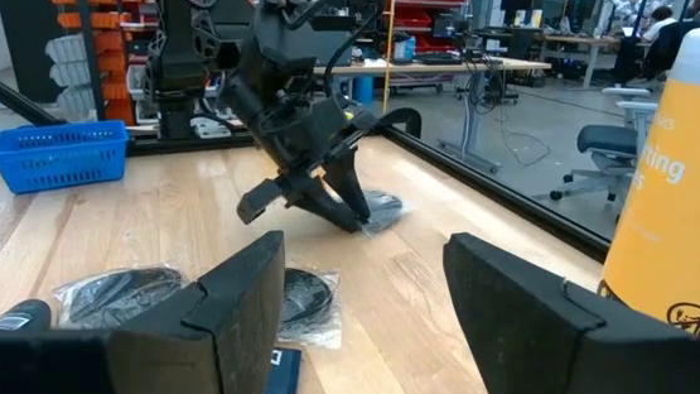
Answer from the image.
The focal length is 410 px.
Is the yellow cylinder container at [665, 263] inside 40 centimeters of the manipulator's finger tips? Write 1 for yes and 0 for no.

1

